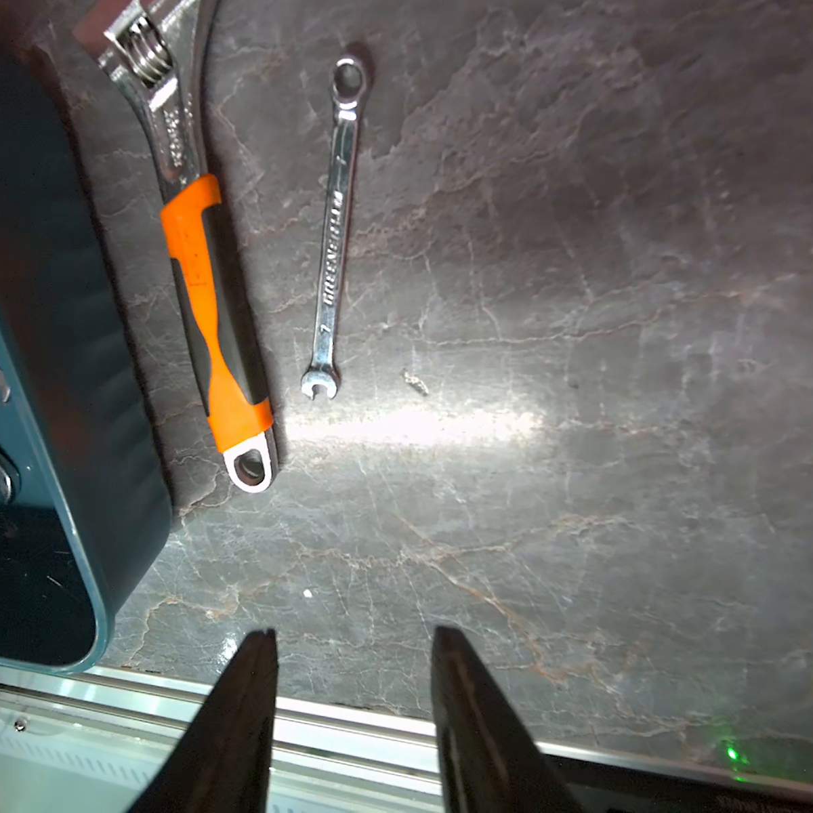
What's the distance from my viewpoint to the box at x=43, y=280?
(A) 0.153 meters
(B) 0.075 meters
A
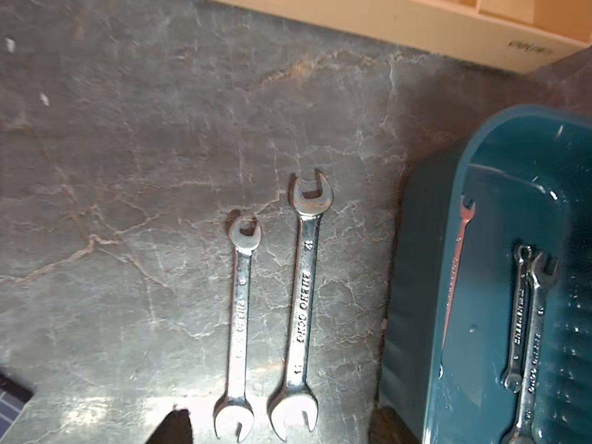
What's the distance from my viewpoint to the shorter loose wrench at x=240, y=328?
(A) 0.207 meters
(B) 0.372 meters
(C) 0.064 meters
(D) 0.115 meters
A
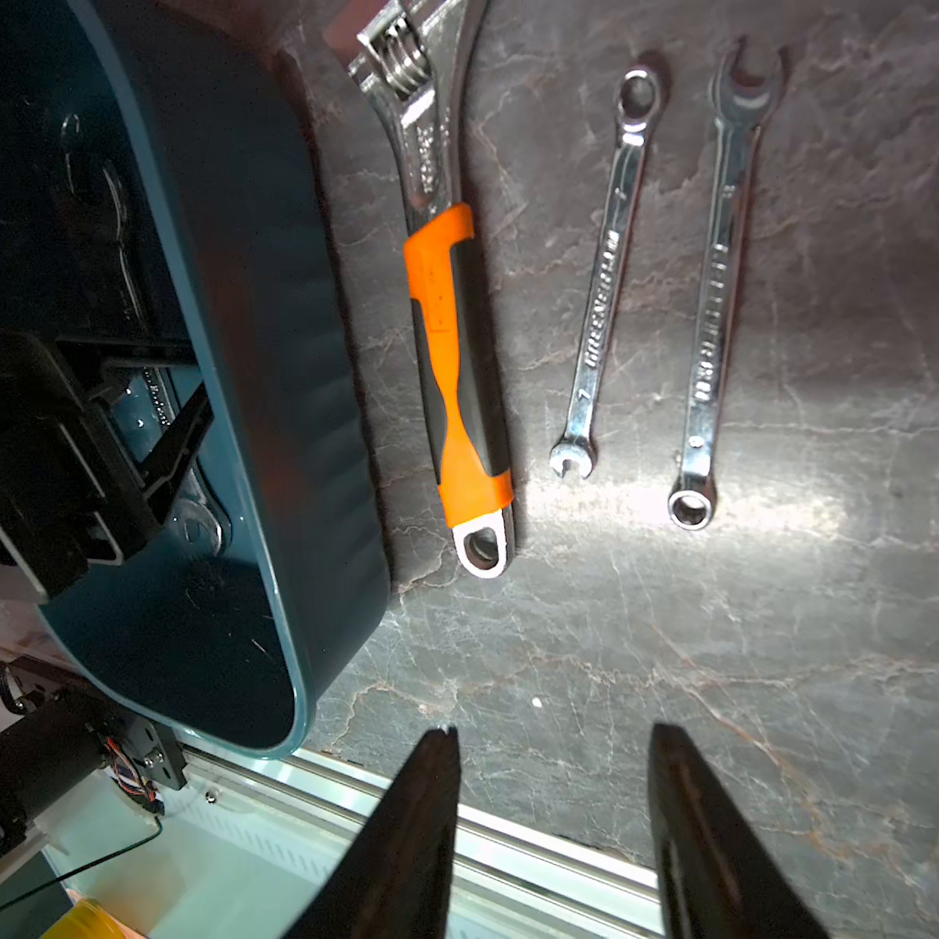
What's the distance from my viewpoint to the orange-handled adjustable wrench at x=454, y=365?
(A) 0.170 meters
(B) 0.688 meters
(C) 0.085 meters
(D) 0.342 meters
A
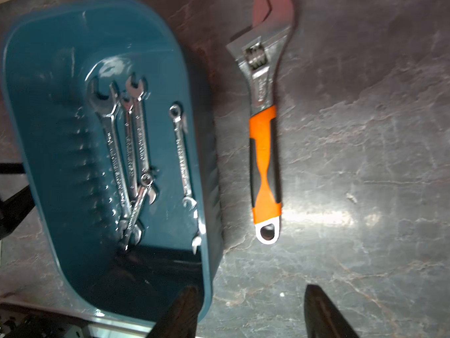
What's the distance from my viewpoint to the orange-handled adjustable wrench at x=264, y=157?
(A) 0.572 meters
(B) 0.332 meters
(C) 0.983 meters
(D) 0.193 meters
D
